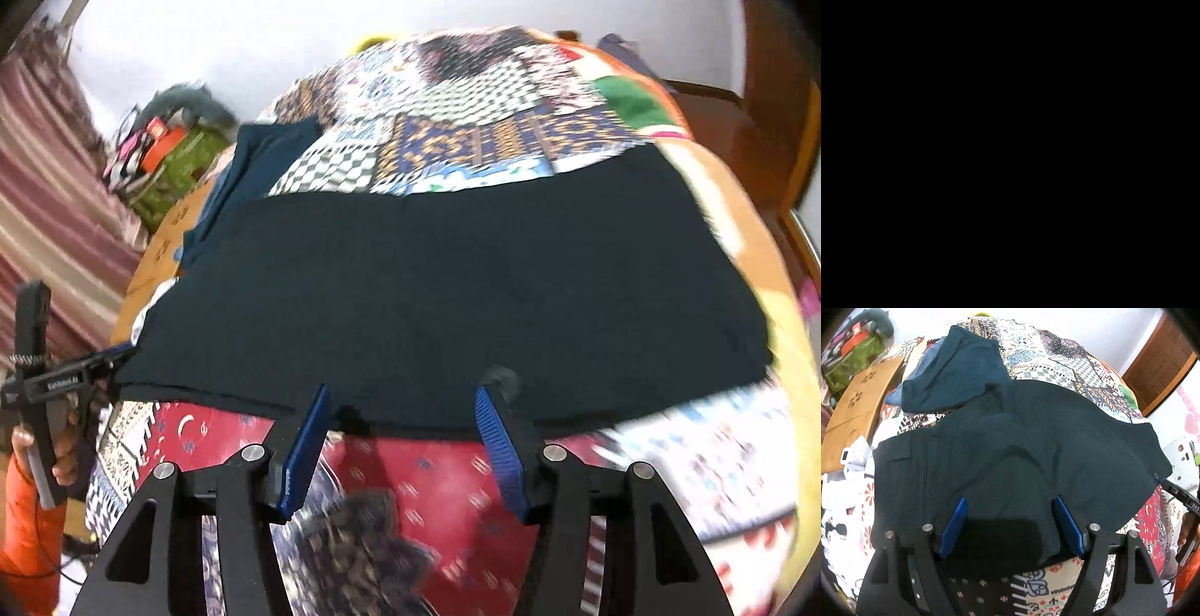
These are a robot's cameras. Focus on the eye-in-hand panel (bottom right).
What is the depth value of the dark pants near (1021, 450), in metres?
0.14 m.
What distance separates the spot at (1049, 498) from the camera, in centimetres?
12 cm.
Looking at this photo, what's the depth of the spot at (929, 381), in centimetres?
25 cm.
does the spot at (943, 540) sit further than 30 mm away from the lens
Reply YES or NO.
YES.
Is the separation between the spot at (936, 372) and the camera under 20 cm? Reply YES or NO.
NO.
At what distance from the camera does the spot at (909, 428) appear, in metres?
0.22 m.
